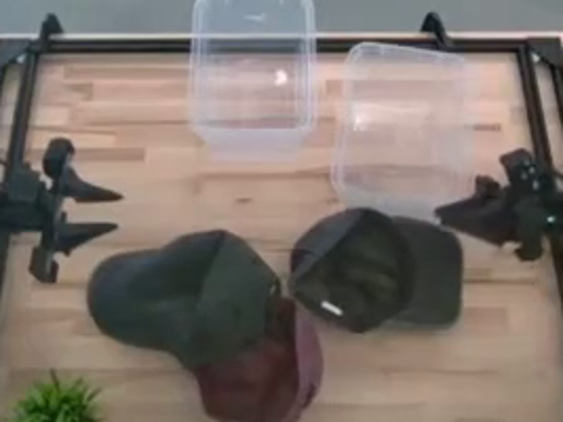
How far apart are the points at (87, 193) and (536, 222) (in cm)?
56.1
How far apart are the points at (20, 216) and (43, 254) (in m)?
0.06
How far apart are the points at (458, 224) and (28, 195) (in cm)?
53.6
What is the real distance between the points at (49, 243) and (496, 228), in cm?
56.3
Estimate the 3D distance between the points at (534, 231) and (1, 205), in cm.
65.5
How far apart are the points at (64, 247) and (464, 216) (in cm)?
51.3
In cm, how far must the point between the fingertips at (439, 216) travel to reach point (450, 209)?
2.5
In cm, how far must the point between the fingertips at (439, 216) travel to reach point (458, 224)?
3.1
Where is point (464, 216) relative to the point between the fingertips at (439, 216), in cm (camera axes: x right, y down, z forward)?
2.5, -0.3, -2.9
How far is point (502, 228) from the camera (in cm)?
83.0
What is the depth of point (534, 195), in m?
0.85
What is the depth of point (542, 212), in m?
0.85
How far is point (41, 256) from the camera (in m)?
0.82
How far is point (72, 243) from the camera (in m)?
0.88
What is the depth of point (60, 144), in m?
0.89
